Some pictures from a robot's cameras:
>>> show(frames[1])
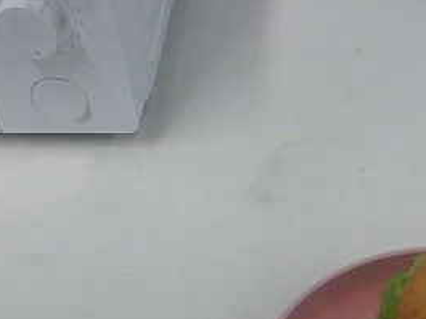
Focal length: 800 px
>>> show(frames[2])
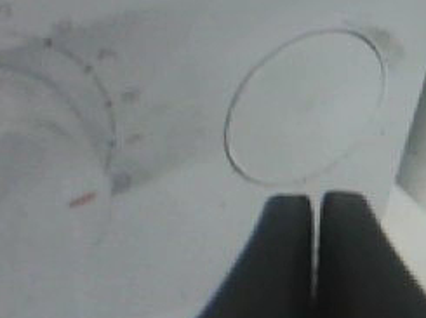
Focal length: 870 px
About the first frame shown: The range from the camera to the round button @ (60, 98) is 50.5cm.
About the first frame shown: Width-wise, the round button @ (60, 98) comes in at 3.6cm.
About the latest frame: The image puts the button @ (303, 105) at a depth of 16.4cm.
